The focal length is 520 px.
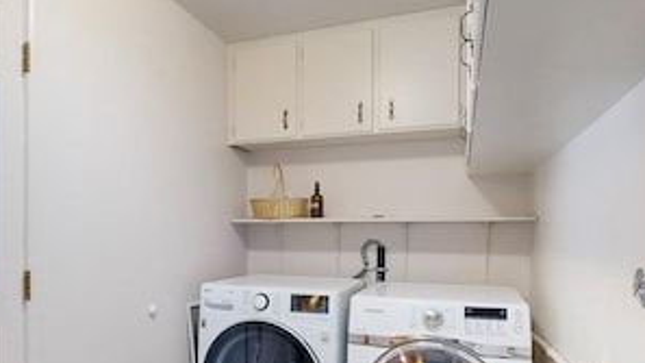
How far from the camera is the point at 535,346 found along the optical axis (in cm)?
269

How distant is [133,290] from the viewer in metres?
2.04

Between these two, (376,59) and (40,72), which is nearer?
(40,72)

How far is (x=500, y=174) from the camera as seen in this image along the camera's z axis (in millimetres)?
3043

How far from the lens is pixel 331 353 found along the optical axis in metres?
2.19

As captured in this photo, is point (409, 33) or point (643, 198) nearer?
point (643, 198)

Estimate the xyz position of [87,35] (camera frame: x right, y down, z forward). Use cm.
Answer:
(-88, -54, 186)

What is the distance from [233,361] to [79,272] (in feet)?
3.02

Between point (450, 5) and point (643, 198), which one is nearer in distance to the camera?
point (643, 198)

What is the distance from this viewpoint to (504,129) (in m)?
1.76

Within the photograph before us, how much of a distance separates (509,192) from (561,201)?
0.86m

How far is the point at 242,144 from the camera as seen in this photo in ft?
10.0

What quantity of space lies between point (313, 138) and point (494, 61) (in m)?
1.94

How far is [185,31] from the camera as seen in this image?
261cm

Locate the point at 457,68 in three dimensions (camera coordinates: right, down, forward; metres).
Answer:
(0.61, -0.54, 2.79)

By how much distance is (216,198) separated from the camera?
2852 millimetres

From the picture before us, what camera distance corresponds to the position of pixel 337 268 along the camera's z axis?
3.15 metres

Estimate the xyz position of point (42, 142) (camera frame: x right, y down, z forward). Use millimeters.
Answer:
(-930, -132, 1590)

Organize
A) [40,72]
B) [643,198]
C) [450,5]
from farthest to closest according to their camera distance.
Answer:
[450,5] → [40,72] → [643,198]

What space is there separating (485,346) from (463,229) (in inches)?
42.4

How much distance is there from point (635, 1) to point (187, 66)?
2.14m

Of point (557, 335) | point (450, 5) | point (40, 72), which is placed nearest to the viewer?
point (40, 72)

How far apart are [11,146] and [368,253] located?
211 cm
